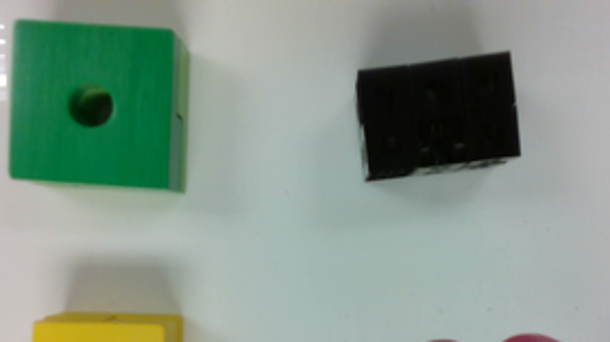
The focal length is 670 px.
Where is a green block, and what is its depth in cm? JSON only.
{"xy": [101, 92], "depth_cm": 26.6}
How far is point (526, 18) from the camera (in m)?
0.28
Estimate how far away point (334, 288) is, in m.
0.29
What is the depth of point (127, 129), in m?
0.26
